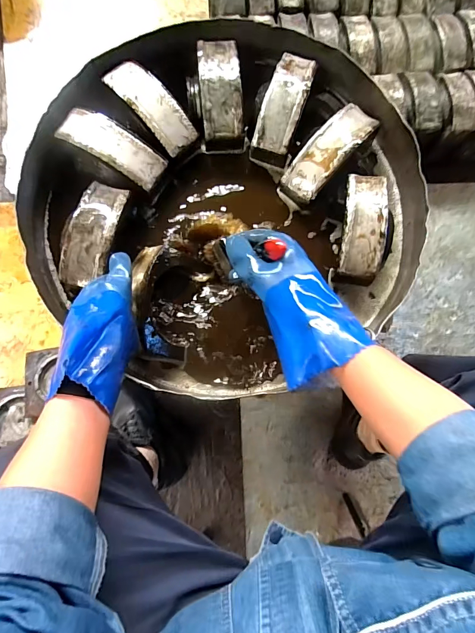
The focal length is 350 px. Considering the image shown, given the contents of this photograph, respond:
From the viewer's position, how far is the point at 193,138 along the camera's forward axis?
555 mm

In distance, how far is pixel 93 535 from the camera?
0.323 meters

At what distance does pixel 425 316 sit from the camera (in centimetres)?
89.9

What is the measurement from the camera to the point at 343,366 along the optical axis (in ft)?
1.189

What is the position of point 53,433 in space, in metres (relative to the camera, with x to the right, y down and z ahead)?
(-0.173, 0.110, 0.333)

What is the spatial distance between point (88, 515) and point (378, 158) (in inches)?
25.80

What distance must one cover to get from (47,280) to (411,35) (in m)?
0.999

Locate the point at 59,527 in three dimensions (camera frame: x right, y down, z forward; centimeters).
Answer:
(-14.7, 17.5, 29.3)

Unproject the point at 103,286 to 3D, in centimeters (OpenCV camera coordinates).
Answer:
(-16.0, -3.6, 42.5)

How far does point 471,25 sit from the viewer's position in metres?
0.888

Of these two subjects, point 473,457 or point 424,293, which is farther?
point 424,293

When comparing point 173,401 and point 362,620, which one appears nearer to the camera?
point 362,620

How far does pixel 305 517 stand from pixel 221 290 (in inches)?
23.61

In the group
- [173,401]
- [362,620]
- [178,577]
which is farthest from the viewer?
[173,401]

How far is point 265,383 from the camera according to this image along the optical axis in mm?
539

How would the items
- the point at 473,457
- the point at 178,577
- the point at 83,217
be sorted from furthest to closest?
the point at 83,217 → the point at 178,577 → the point at 473,457

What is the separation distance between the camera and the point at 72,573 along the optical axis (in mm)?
286

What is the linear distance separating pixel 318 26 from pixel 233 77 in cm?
49.4

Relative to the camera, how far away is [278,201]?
58.2 centimetres

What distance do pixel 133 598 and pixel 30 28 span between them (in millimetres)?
1434

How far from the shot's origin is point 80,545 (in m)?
0.306

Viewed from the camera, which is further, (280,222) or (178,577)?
(280,222)

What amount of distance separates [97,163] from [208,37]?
0.283 m
